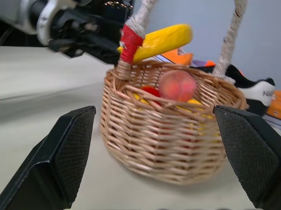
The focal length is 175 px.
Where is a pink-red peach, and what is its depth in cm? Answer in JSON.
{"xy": [177, 86], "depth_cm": 27.1}
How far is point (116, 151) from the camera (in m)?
0.203
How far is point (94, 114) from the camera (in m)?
0.103
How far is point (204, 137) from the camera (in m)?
0.160
